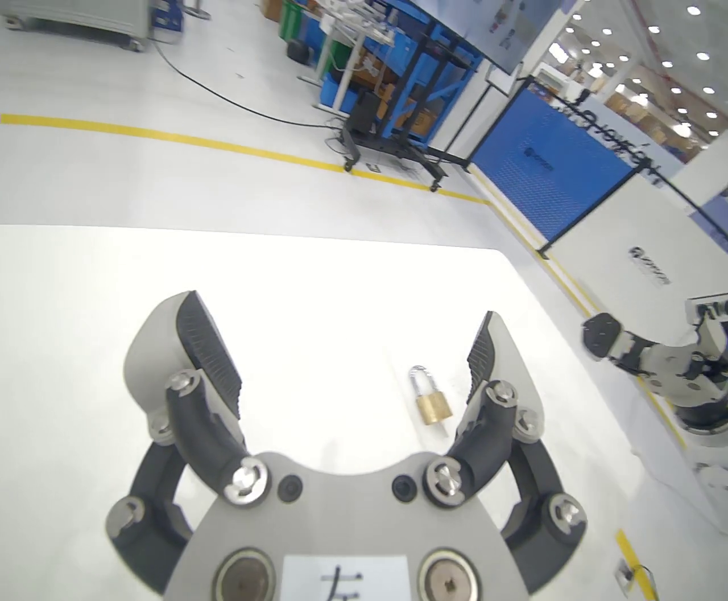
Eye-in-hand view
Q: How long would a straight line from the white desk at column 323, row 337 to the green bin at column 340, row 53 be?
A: It's about 142.0 inches.
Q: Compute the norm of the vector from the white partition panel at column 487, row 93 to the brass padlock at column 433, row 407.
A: That's roughly 143.9 inches.
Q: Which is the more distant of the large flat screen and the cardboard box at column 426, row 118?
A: The farther one is the cardboard box.
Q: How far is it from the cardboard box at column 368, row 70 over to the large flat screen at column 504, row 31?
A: They're about 48.1 inches apart.
